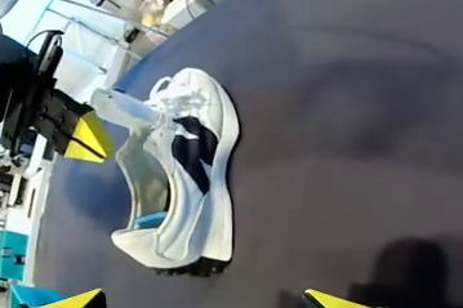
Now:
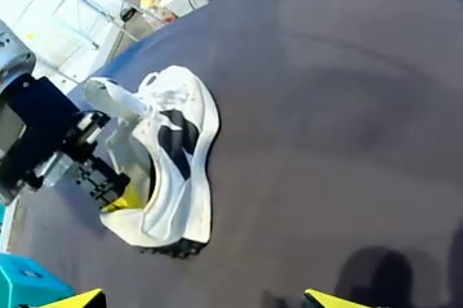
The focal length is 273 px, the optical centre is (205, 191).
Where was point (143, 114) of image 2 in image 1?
[155, 123]
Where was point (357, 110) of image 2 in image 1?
[380, 99]
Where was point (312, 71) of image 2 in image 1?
[326, 64]
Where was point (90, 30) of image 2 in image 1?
[96, 55]
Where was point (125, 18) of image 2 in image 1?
[129, 40]
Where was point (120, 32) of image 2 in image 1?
[126, 54]
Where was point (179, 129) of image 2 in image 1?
[196, 138]
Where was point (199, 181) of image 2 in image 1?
[219, 194]
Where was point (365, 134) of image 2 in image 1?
[393, 124]
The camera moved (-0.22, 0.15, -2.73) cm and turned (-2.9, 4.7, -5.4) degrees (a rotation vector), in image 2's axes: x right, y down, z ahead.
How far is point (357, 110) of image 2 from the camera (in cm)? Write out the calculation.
Same point in image 1: (380, 99)
Lens distortion: too large to triangulate
Depth: about 25.8 cm
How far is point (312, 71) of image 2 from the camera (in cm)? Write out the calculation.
Same point in image 1: (326, 64)
Lens distortion: too large to triangulate
Depth: about 30.5 cm
